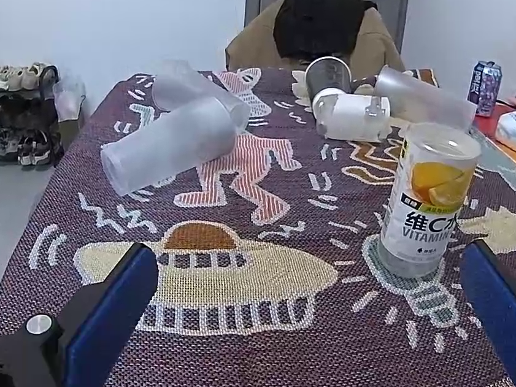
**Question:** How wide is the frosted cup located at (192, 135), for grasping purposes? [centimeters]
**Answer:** Best guess: 7 cm.

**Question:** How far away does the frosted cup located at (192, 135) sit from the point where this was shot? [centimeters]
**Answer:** Its depth is about 43 cm.

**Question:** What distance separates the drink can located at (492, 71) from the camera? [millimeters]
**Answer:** I'd say 723 mm.

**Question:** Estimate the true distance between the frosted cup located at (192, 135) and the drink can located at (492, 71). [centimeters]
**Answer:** Close to 62 cm.

